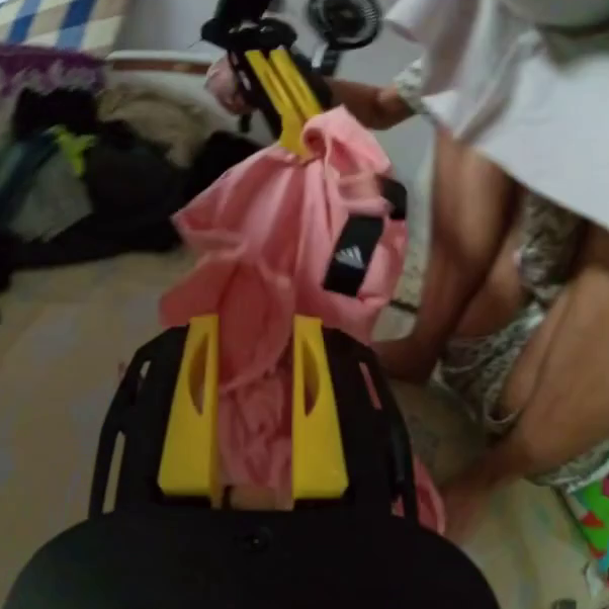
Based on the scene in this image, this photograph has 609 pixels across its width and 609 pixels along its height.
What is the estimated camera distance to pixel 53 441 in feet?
0.824

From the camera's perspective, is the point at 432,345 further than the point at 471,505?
Yes

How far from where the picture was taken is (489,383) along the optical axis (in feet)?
1.356

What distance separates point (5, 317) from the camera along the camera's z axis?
14.06 inches

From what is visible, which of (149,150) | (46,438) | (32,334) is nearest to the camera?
(46,438)

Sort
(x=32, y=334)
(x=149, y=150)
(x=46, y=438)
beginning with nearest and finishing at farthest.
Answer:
(x=46, y=438), (x=32, y=334), (x=149, y=150)

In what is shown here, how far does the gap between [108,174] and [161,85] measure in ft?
2.074

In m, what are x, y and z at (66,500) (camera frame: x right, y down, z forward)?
(-0.272, 0.231, 0.206)

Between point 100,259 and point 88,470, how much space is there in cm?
55.2

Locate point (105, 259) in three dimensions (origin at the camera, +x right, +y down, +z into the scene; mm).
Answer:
(-508, -124, 618)

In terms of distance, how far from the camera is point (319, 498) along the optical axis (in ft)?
0.197

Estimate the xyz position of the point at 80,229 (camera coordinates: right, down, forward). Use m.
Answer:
(-0.576, -0.209, 0.583)

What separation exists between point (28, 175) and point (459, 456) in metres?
1.160

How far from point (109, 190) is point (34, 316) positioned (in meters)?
0.411

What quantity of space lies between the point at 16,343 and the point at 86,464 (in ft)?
0.932

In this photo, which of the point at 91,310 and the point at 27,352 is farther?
the point at 91,310

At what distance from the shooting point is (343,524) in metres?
0.048

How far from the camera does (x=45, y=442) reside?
0.244 m

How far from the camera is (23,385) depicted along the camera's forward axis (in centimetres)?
28.6

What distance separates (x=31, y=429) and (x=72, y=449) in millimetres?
74

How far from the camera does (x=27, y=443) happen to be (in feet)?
0.751

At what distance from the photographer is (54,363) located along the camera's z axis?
0.342m
